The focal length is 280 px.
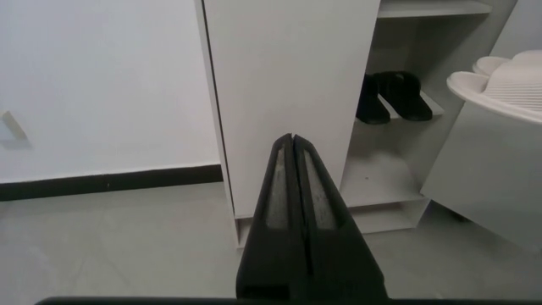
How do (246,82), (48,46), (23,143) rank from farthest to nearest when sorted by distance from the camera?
(23,143) > (48,46) > (246,82)

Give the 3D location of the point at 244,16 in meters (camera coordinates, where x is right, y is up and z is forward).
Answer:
(-0.032, 0.175, 0.350)

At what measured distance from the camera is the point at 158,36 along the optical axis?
0.613 meters

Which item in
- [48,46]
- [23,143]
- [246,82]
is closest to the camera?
[246,82]

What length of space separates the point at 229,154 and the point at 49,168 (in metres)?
0.645

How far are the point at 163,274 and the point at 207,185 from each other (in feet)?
0.944

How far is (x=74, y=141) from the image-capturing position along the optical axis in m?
0.754

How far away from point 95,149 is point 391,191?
2.648ft

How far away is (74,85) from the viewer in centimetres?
66.1

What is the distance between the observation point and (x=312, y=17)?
36.7 centimetres

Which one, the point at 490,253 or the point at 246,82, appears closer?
the point at 246,82

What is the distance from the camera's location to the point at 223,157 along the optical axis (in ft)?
1.579

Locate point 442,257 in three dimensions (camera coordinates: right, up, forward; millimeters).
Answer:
(445, -262, 713)

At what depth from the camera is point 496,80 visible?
0.877 ft

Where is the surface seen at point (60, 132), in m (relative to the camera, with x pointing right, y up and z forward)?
(-0.554, 0.061, 0.732)

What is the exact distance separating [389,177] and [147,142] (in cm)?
66.6

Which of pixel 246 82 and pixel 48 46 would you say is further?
pixel 48 46

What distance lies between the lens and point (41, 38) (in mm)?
593

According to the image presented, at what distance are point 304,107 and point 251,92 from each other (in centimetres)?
9.2

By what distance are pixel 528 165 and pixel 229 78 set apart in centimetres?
54.4

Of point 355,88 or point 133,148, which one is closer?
point 355,88

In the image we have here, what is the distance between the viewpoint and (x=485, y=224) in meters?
0.597

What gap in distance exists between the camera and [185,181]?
87.0 cm
